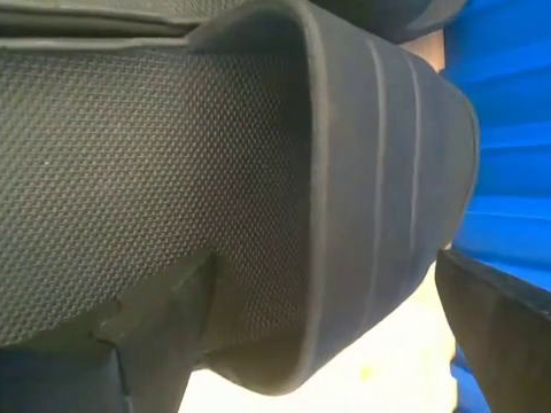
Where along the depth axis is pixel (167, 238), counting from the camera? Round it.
11 cm
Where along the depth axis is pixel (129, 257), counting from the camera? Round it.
10 cm
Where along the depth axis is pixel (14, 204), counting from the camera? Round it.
9 cm
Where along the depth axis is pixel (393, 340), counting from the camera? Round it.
18 cm
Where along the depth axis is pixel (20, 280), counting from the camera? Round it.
9 cm
